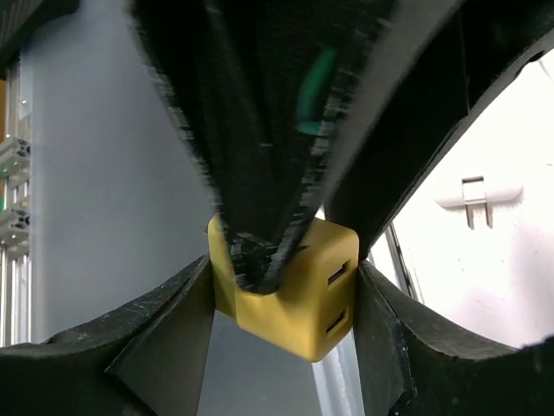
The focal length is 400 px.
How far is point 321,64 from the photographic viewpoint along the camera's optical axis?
6.9 centimetres

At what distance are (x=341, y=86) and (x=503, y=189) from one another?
0.804 feet

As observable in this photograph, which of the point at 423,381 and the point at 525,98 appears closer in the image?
the point at 423,381

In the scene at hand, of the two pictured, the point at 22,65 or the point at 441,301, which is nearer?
the point at 441,301

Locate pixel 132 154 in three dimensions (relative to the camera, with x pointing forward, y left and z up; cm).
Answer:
(51.1, 18.0, 6.7)

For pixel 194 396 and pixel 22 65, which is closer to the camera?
pixel 194 396

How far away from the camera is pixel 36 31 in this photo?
722mm

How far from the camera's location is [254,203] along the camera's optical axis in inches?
3.64

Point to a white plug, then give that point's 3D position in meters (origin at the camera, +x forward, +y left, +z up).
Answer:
(479, 190), at (0.273, -0.141, 0.013)

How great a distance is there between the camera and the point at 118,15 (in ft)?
1.937

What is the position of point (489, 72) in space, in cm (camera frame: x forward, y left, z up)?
(9.6, -5.2, 3.3)

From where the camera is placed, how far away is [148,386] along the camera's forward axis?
8.1cm

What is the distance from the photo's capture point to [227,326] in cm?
37.9

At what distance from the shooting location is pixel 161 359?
3.46 inches

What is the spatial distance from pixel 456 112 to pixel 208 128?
0.207 feet

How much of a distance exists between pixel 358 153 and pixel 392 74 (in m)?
0.057

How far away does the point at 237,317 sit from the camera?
13.1 centimetres

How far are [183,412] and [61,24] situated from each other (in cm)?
75.0
